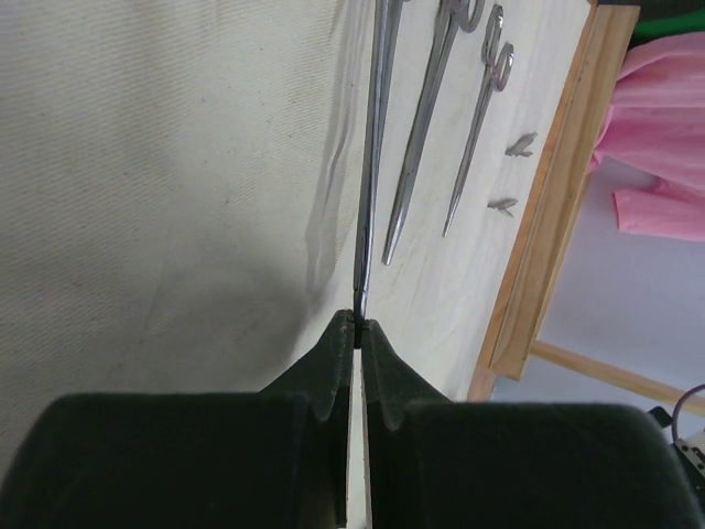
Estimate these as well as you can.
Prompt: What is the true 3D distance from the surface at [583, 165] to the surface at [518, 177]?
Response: Around 27.5 centimeters, point to point.

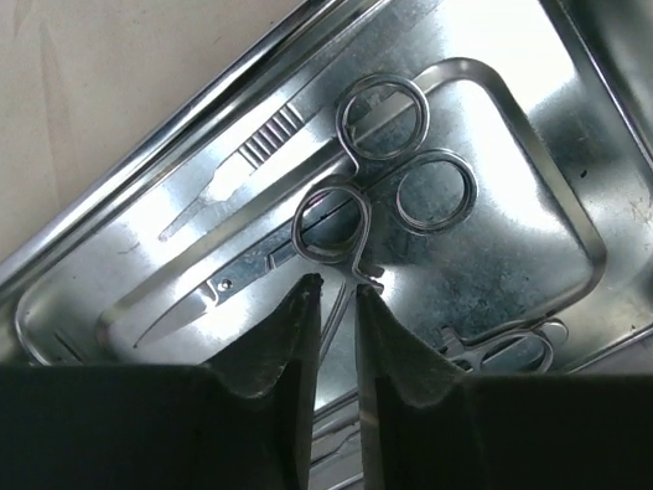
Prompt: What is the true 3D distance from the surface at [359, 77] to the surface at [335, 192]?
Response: Around 3.7 centimeters, point to point.

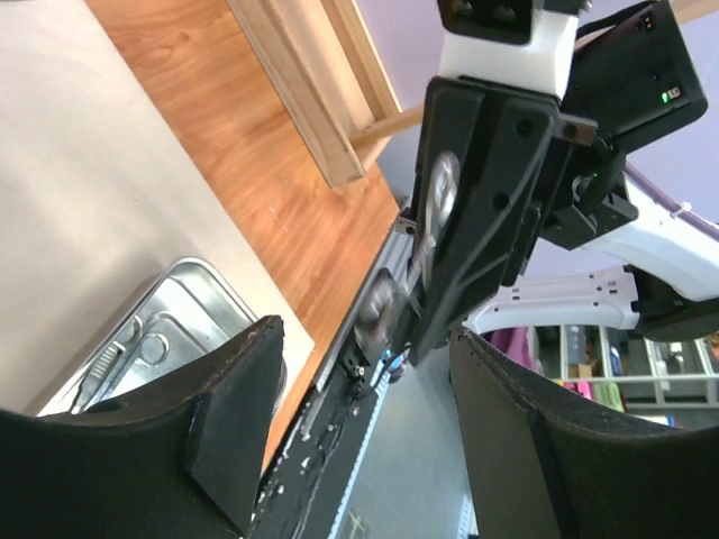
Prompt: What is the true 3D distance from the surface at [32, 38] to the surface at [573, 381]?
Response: Around 414.9 centimeters, point to point.

